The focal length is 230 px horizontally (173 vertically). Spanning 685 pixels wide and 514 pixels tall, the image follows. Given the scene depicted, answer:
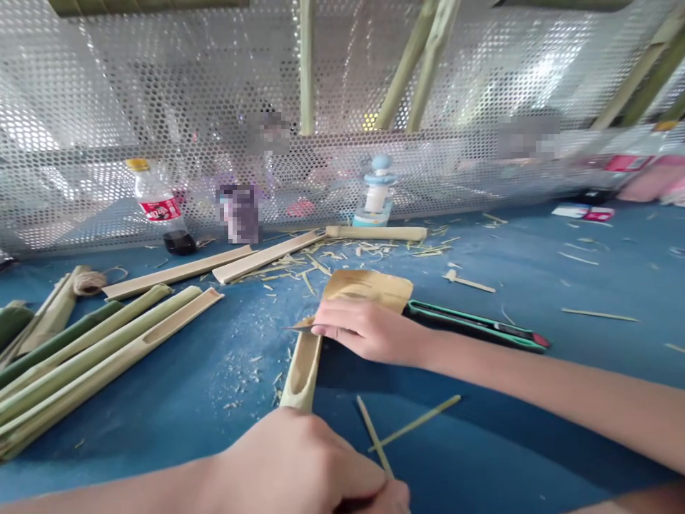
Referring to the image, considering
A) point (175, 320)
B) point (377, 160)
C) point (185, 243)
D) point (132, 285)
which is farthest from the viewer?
point (377, 160)

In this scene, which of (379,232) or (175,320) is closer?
(175,320)

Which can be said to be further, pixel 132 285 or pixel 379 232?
pixel 379 232

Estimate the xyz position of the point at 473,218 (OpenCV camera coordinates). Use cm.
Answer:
(32.7, -13.2, 69.9)

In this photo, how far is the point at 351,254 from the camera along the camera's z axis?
485 millimetres

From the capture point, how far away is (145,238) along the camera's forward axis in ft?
1.45

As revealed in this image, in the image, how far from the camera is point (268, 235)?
0.52 m

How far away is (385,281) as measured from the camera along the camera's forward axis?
343mm

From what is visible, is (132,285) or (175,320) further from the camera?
(132,285)

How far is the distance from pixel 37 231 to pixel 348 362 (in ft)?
2.46

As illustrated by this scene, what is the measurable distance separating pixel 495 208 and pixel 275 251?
2.217ft

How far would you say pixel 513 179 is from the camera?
3.478ft

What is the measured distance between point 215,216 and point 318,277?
0.29 meters

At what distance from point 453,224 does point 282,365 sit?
0.60 metres

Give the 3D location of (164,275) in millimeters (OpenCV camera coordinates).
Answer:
(-297, 42, 320)

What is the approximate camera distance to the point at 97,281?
284 millimetres

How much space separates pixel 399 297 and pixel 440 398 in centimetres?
14.0

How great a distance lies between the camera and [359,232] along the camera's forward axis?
0.53 metres

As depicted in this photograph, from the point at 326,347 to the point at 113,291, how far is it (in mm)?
353

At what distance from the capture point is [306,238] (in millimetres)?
507

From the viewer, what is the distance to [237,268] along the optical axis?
1.218ft

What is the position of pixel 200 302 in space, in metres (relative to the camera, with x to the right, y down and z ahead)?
(-0.208, 0.090, 0.293)

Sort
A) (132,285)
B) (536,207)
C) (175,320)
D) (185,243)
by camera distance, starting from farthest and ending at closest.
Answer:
1. (536,207)
2. (185,243)
3. (132,285)
4. (175,320)
